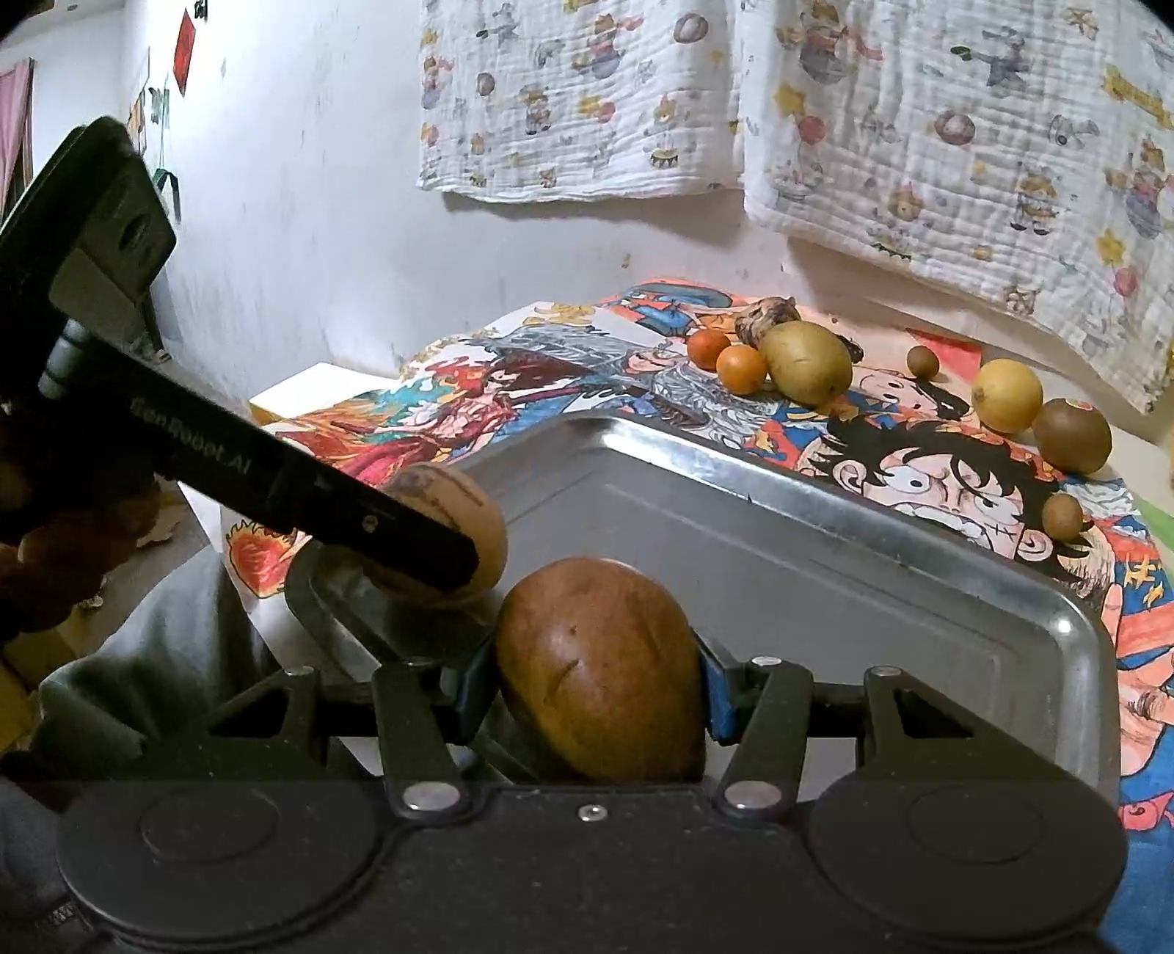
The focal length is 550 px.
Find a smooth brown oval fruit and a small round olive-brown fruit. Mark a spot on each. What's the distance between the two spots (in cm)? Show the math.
Smooth brown oval fruit: pixel (596, 650), depth ≈ 10.8 cm
Small round olive-brown fruit: pixel (1062, 508), depth ≈ 21.5 cm
Offset across the image ≈ 25.2 cm
Depth offset = 21.5 - 10.8 = 10.7 cm
Total distance = sqrt(offset across the image^2 + depth offset^2) = sqrt(25.2^2 + 10.7^2) = 27.4 cm
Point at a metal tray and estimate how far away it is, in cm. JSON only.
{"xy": [776, 561], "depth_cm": 22.2}
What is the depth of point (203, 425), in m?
0.096
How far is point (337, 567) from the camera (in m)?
0.208
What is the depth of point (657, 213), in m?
0.548
